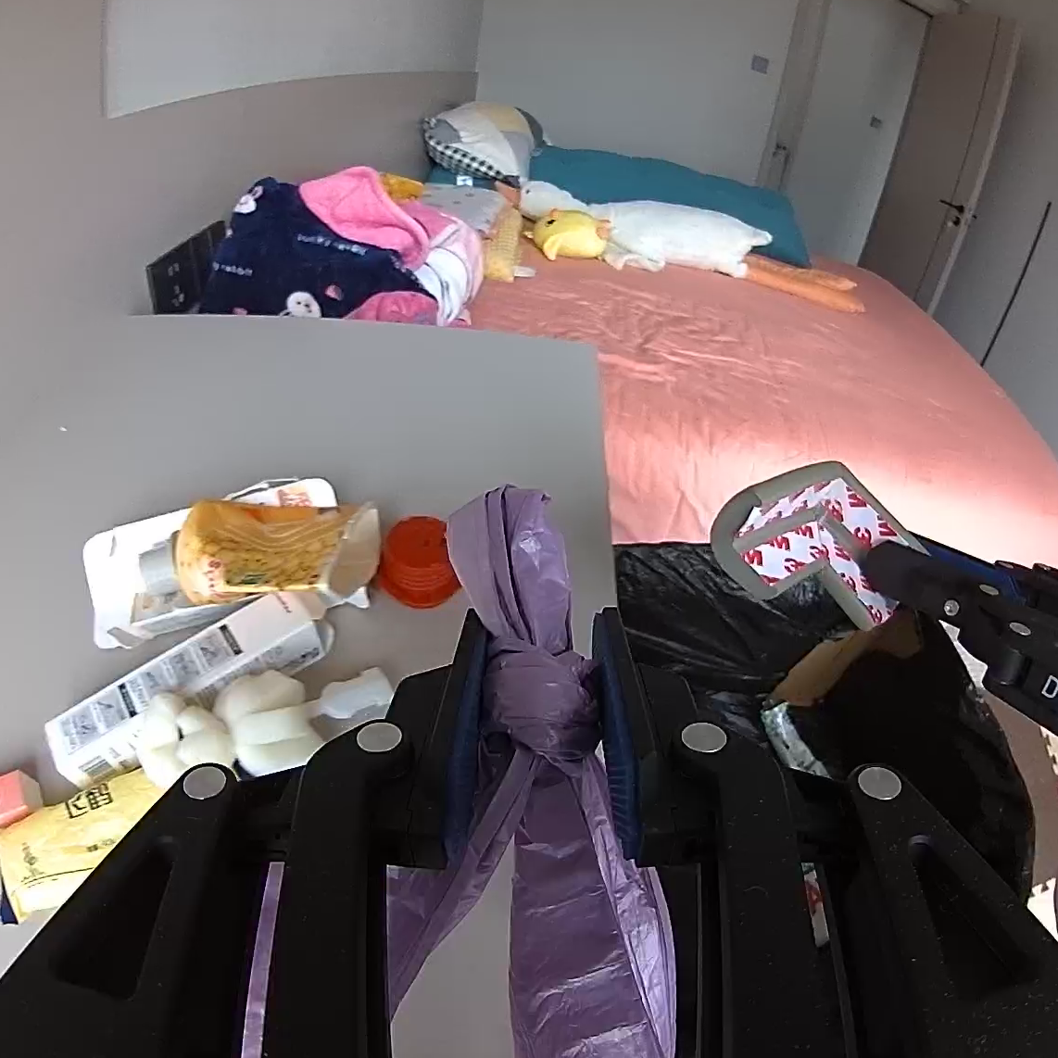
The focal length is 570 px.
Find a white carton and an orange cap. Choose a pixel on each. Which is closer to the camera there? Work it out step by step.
White carton: pixel (192, 677), depth ≈ 19.7 cm
Orange cap: pixel (419, 560), depth ≈ 25.8 cm
Comparison: 19.7 < 25.8
Answer: white carton
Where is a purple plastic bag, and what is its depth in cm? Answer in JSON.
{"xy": [544, 802], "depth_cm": 11.2}
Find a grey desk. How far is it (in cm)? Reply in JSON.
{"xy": [266, 411], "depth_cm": 37.2}
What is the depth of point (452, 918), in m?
0.093
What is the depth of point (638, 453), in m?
0.928
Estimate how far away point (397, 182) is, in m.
0.887
